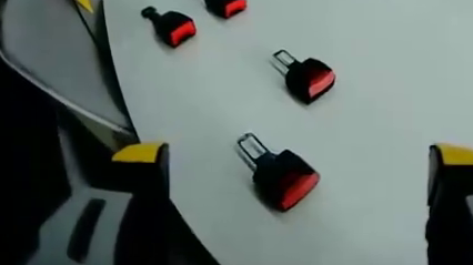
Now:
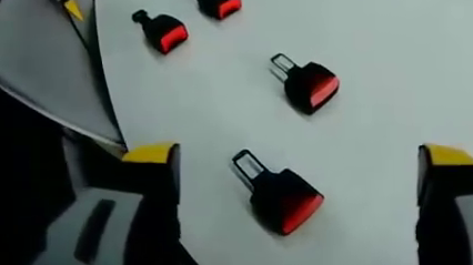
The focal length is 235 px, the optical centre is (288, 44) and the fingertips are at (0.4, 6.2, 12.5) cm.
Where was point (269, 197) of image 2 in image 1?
[270, 176]
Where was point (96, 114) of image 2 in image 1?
[106, 102]
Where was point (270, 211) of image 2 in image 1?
[270, 188]
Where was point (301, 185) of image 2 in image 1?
[299, 165]
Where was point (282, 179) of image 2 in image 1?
[282, 159]
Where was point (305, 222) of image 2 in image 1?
[303, 199]
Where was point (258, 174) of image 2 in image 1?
[260, 155]
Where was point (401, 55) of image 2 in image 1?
[394, 56]
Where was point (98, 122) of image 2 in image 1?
[108, 110]
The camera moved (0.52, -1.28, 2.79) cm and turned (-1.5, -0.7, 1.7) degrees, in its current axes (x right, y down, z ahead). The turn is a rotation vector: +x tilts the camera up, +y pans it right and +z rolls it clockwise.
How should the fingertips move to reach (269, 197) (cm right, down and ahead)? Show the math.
Same point in image 1: (270, 176)
Lens distortion: too large to triangulate
Depth ≈ 16.4 cm
Right of the camera ≈ -1.5 cm
Down from the camera ≈ 12.6 cm
Offset = (right, down, depth) − fingertips = (-1.5, 12.6, 16.4) − (0.4, 6.2, 12.5) = (-1.9, 6.4, 3.9) cm
Is that point where the fingertips would close? no
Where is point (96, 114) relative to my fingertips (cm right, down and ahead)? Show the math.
Same point in image 1: (106, 102)
Lens distortion: too large to triangulate
Depth ≈ 21.1 cm
Right of the camera ≈ -24.0 cm
Down from the camera ≈ 8.8 cm
Offset = (right, down, depth) − fingertips = (-24.0, 8.8, 21.1) − (0.4, 6.2, 12.5) = (-24.4, 2.6, 8.6) cm
Is that point where the fingertips would close? no
